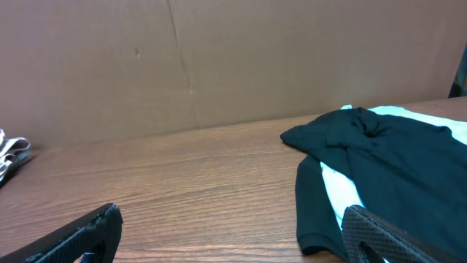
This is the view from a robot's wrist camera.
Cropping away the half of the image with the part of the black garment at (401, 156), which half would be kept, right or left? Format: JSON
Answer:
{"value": "left"}
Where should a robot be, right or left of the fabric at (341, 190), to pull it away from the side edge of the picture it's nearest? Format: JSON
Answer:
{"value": "left"}
